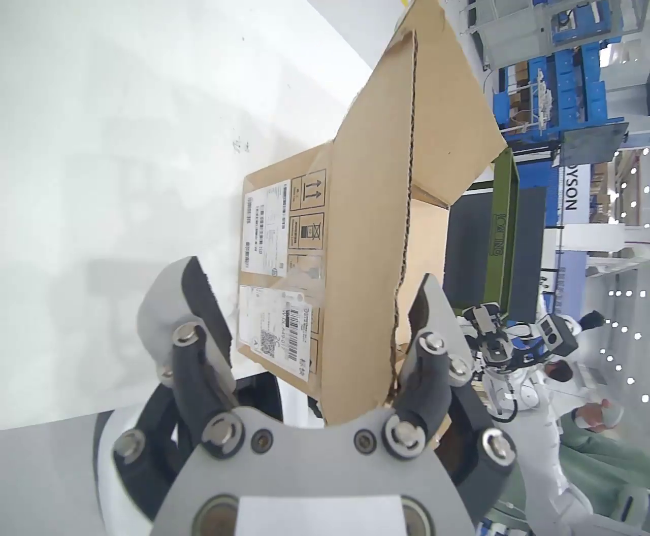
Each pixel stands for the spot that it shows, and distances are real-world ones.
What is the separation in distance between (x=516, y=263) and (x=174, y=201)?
1.611 m

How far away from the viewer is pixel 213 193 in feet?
0.965

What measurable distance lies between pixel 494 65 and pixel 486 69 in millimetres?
200

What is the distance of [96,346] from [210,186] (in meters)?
0.208

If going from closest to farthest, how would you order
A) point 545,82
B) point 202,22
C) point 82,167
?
1. point 82,167
2. point 202,22
3. point 545,82

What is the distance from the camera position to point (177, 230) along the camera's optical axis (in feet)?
0.886

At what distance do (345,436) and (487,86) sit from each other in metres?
5.614

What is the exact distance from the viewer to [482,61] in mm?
3475

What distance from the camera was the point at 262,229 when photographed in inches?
11.15

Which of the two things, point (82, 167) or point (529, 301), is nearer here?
point (82, 167)

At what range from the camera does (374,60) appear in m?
1.535

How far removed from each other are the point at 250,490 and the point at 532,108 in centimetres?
584.0

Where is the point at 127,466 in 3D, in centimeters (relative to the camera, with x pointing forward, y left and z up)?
(6.1, 5.2, -5.4)

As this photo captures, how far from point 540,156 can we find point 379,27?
438.0 centimetres

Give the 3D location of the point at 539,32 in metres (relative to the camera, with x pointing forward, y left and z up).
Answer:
(2.706, -2.920, 3.129)

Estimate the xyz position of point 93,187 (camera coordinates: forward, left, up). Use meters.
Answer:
(0.215, 0.209, 0.079)

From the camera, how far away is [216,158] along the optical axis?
293mm

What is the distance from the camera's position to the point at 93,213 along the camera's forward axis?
0.711ft

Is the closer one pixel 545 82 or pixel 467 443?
pixel 467 443

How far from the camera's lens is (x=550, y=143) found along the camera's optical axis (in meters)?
3.909

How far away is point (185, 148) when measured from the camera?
269mm

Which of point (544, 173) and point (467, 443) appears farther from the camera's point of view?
point (544, 173)

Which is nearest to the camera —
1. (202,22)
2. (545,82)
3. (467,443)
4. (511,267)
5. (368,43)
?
(467,443)
